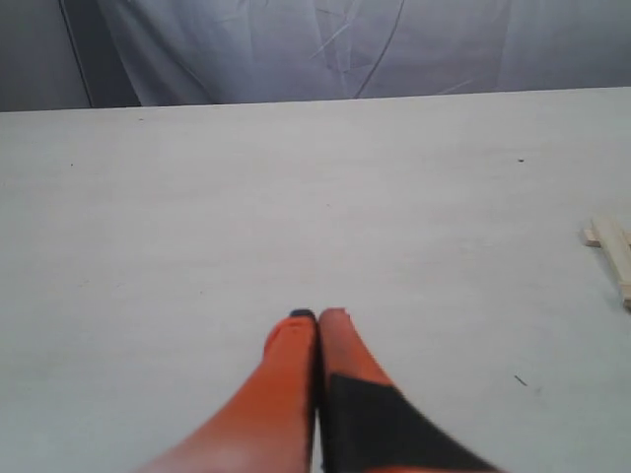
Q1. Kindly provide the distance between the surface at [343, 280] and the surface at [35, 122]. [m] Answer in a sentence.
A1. The vector from the surface at [343, 280] to the surface at [35, 122] has a length of 0.489 meters.

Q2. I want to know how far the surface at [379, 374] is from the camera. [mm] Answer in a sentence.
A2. The surface at [379, 374] appears at a camera distance of 87 millimeters.

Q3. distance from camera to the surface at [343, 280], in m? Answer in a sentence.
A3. Measured from the camera, the surface at [343, 280] is 0.381 meters away.

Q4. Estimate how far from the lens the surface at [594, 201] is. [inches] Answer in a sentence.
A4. Looking through the camera, the surface at [594, 201] is about 18.3 inches away.

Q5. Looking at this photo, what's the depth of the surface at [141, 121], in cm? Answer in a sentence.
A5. In this image, the depth of the surface at [141, 121] is roughly 63.2 centimeters.

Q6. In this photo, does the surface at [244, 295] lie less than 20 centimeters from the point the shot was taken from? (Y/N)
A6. N

